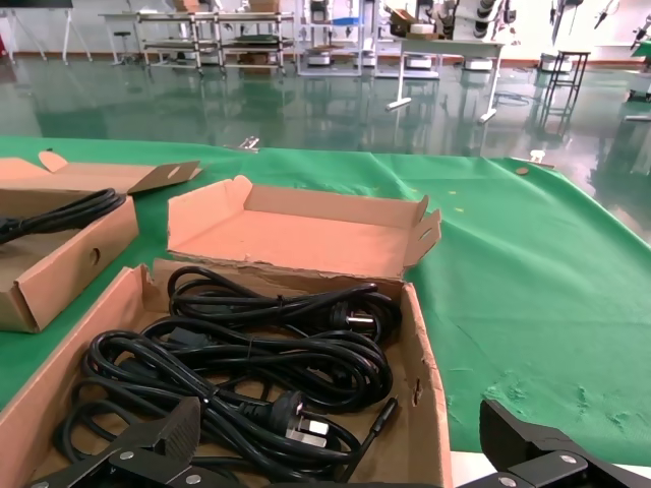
(1) Locate any box wall and estimate the distance from the camera (centimetres).
Solution: (432,398), 23.8 cm
(2) how far the point at (119,54) from the point at (460,448)
(in centimetres) Digits only.
Solution: 636.9
